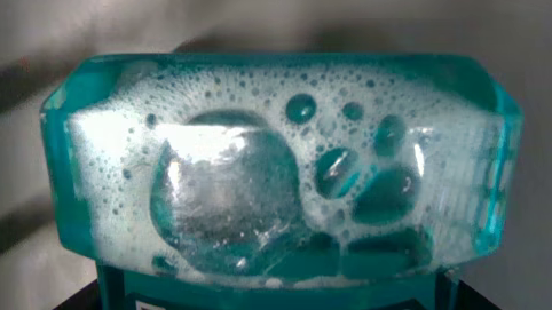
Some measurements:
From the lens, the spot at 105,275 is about 2.7 inches away.
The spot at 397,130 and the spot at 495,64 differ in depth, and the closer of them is the spot at 397,130.
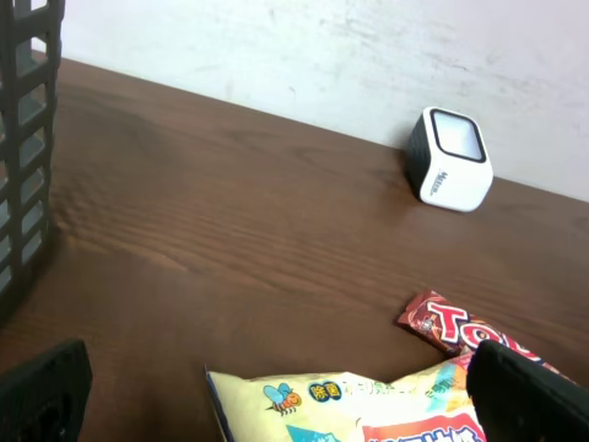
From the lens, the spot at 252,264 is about 13.1 inches away.
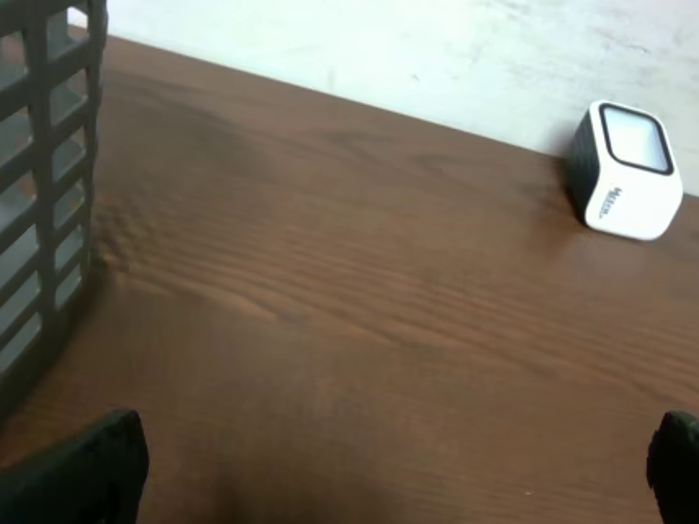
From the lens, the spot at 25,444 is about 9.1 inches away.
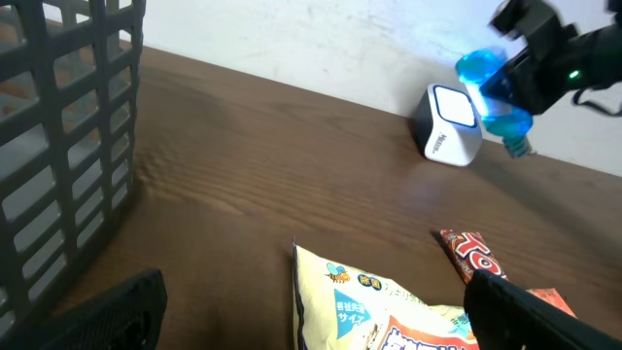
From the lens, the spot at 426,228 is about 14.7 inches away.
